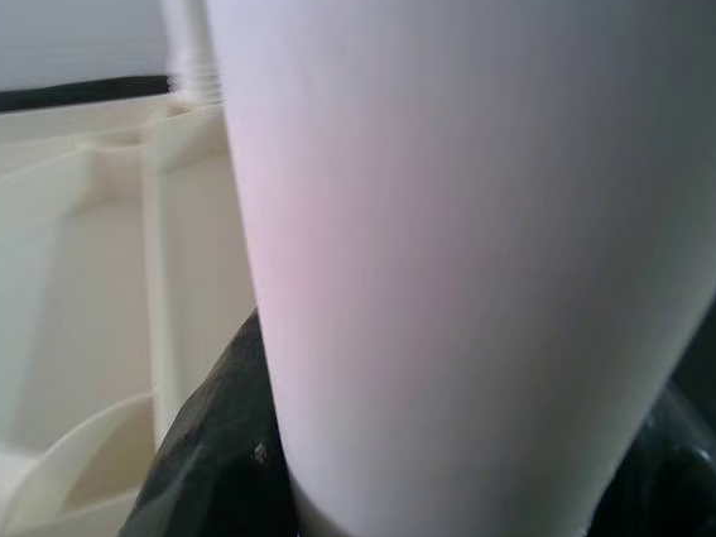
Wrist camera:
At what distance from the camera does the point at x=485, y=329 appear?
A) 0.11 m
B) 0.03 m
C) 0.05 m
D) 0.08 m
C
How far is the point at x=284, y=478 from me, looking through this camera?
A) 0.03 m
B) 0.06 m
B
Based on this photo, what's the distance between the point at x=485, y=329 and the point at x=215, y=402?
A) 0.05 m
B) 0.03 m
B
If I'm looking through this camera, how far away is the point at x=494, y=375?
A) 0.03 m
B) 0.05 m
B
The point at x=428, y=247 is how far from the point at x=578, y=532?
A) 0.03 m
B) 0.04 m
B
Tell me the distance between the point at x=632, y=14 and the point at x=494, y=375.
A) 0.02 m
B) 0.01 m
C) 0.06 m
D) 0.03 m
D
